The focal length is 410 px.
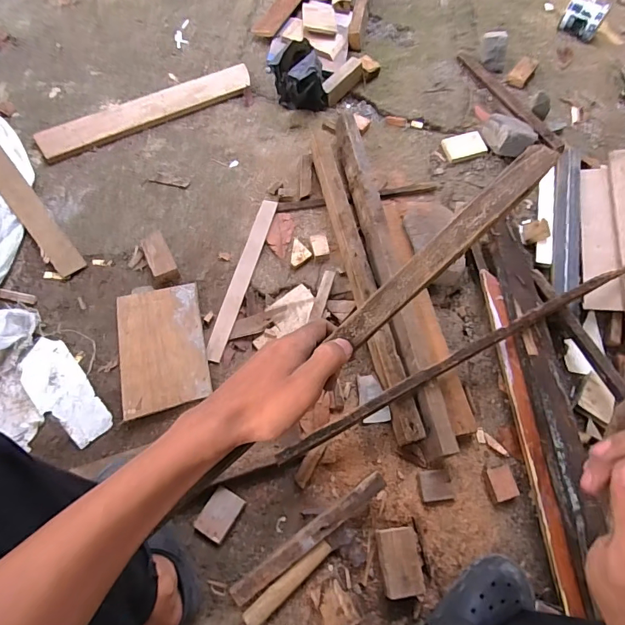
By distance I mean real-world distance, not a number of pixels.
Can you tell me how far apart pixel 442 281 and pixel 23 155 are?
109.6cm

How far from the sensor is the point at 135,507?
263 millimetres

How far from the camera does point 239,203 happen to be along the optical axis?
3.432 feet

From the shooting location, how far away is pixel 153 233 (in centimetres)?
95.5

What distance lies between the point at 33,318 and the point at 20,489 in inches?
25.19

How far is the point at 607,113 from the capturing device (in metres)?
1.272

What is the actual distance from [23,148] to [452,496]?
1303 millimetres

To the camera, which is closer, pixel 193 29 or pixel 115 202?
pixel 115 202

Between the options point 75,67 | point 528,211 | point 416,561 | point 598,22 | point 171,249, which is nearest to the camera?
point 416,561

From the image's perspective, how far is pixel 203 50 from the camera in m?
1.323

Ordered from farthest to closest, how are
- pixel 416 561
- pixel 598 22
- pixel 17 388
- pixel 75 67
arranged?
pixel 598 22, pixel 75 67, pixel 17 388, pixel 416 561

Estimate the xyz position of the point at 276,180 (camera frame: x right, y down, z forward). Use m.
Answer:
(-0.095, -0.349, 1.089)

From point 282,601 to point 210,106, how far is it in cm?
122.5

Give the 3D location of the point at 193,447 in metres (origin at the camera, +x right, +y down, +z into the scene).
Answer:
(-0.079, 0.090, 0.274)

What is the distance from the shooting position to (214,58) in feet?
4.303

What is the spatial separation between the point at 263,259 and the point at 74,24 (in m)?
1.121

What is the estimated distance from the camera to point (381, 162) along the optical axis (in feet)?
3.792

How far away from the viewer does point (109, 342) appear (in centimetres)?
86.8

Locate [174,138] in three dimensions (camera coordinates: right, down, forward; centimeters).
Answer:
(-38.2, -48.0, 113.4)

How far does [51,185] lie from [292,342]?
39.79 inches

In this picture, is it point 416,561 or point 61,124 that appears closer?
point 416,561

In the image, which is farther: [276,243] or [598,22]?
[598,22]

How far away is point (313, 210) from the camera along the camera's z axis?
3.419 feet
